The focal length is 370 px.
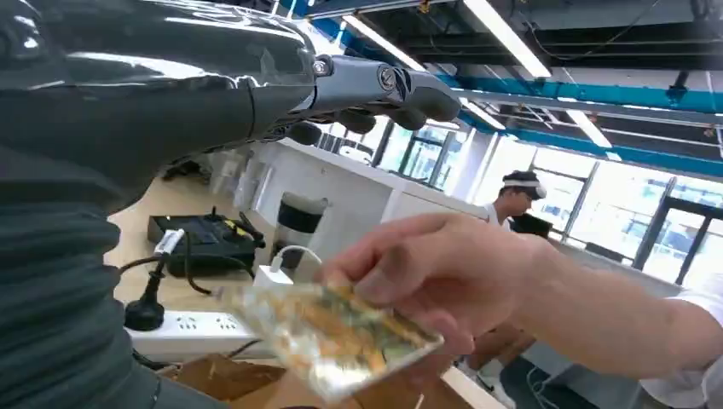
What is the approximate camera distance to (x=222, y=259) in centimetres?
55.6

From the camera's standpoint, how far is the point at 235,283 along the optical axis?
565mm

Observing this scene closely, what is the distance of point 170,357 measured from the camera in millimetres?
342

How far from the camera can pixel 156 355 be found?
1.093ft

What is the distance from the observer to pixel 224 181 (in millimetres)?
1189

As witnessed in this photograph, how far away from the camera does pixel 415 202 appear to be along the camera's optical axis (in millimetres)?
453

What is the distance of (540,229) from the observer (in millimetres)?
2280

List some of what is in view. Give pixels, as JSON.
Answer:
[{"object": "card", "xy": [341, 336]}]

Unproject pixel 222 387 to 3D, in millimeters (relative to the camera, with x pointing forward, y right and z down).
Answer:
(268, -108, 134)

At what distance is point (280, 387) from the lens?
10.71 inches
